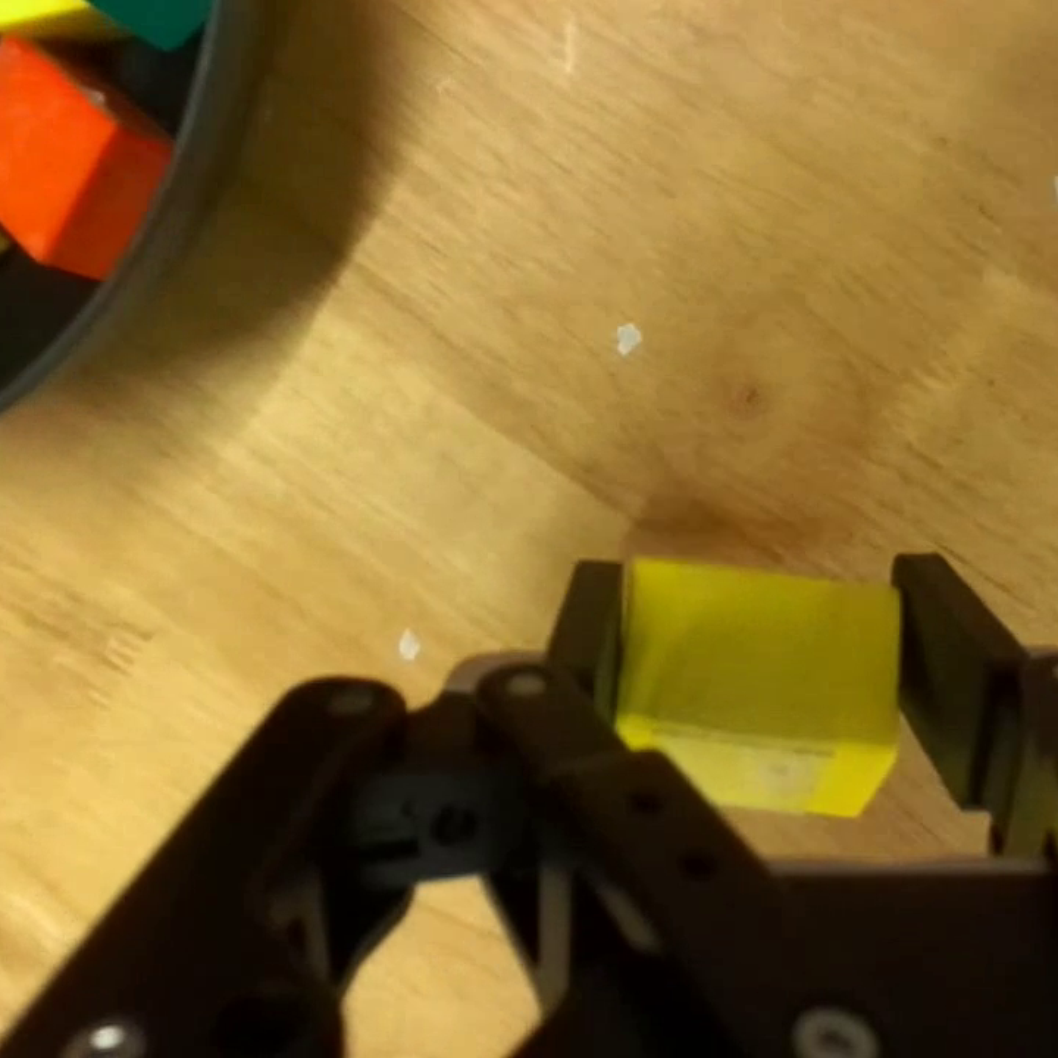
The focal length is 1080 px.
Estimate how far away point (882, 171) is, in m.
0.194
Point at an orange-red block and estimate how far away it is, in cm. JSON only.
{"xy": [58, 163], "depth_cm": 17.9}
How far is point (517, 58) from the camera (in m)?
0.196
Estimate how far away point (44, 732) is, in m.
0.238
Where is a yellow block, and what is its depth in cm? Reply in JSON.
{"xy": [769, 663], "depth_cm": 15.8}
